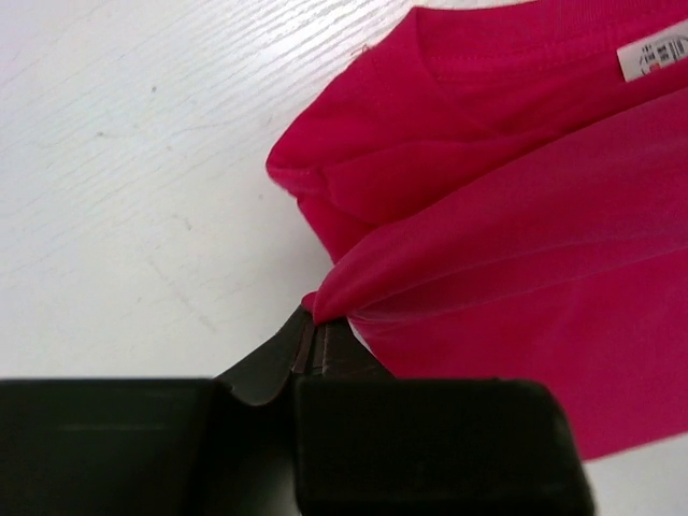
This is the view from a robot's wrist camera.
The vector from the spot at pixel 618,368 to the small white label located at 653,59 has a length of 142 mm.
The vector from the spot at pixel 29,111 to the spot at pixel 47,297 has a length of 106 mm.
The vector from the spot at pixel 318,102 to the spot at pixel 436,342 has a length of 126 mm.
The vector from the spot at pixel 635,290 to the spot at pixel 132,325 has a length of 265 mm.
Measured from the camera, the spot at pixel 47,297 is 247 mm away.
